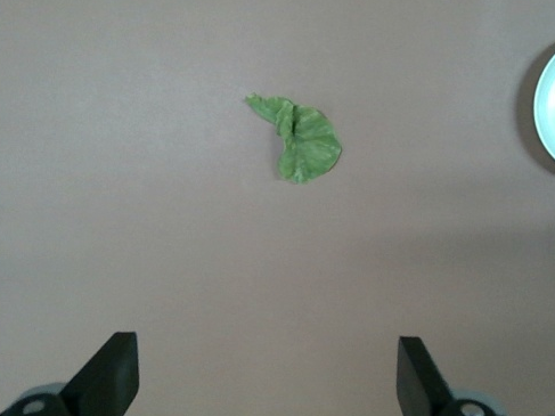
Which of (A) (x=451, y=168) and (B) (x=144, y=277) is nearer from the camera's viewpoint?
(A) (x=451, y=168)

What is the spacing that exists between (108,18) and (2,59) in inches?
6.62

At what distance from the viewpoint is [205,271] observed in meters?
0.657

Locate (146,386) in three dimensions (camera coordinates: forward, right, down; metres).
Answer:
(0.693, -0.200, 0.274)

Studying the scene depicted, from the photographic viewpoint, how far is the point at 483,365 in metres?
0.638

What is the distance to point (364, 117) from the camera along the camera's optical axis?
1.980 feet

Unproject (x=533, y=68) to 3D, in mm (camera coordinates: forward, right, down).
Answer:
(572, 347, -188)

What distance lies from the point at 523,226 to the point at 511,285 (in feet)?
0.285

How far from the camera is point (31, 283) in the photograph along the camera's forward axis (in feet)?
2.250

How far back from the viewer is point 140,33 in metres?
0.615

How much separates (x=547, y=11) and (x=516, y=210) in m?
0.269

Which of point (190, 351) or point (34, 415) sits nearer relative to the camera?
point (34, 415)

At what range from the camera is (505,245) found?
0.611 metres

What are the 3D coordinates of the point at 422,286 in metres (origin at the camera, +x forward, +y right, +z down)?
(0.630, 0.208, 0.113)

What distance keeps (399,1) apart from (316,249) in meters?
0.359

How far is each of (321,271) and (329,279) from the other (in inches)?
0.65

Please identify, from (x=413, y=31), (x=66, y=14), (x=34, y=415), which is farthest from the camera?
(x=66, y=14)

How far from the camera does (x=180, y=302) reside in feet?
2.191

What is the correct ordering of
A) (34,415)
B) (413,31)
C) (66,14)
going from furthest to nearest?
(66,14) > (413,31) > (34,415)

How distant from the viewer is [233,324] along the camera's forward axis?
66.5cm

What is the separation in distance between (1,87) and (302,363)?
0.596m

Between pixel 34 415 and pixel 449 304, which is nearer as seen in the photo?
pixel 34 415

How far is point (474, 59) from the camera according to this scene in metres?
0.578
